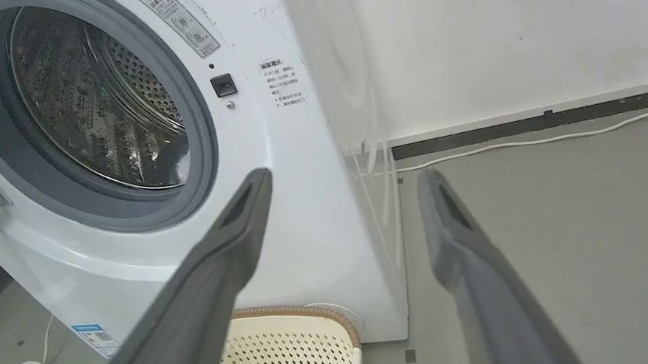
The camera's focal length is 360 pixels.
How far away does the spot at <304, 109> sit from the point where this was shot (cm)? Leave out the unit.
35.1
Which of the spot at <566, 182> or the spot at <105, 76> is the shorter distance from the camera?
spot at <105, 76>
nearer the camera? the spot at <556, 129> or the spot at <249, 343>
spot at <249, 343>
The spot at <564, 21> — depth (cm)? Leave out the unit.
73.4
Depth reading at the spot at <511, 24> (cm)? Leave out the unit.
75.2
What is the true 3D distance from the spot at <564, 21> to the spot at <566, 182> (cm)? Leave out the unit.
35.0
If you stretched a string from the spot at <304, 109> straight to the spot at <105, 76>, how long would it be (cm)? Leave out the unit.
44.9
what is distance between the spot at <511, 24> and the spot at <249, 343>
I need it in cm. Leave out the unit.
81.6
